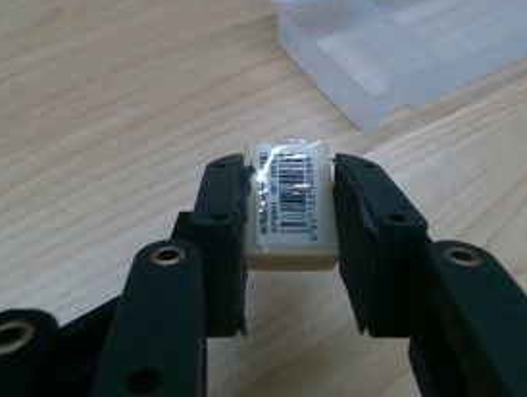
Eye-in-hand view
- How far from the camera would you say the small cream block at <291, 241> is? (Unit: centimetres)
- It's roughly 9.4 centimetres from the lens.
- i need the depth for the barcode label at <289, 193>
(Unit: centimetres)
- Close to 10.3 centimetres.
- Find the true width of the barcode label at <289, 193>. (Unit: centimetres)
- roughly 1.5 centimetres
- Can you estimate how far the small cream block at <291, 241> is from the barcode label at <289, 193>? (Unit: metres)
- Just about 0.013 metres.
